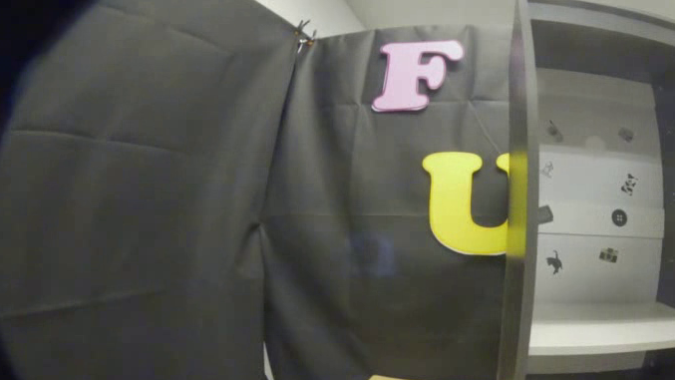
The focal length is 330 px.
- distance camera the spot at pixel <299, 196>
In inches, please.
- 39.1 inches
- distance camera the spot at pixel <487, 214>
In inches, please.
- 30.4 inches
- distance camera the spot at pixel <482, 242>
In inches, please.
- 29.7 inches
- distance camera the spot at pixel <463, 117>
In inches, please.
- 35.6 inches
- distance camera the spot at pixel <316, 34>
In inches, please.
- 51.5 inches
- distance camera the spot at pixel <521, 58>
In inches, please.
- 15.5 inches
